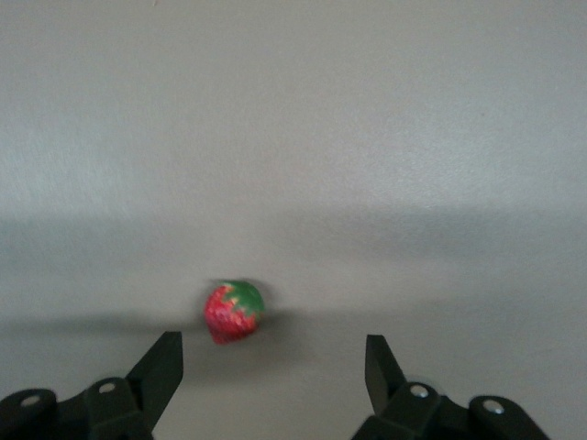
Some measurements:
**If you measured straight from pixel (491, 383) to pixel (559, 411) with a ruler, what would you get (centimeters)? No need to be exact.**
5

**Find the distance between pixel (518, 134) and pixel (126, 163). In centimeters, please. No need to be exact.**
24

**How far does pixel (414, 317) lie from the point of view of this shot (centimeters)? No need to be exact.**
22

**camera to pixel (559, 411) longer than camera to pixel (126, 163)? Answer yes or no.**
Yes

**Pixel (518, 134) is how far from the camera (centimeters)? No need to be exact.**
22

**what depth is pixel (491, 383) at
In centimeters, please. No need to be exact.**
23

**I need to know: is pixel (341, 336) over 8.8 cm from the camera? Answer yes or no.**
Yes

**Measure pixel (341, 336) to pixel (486, 102), straight line. In centimeters, please. No need to be exact.**
17

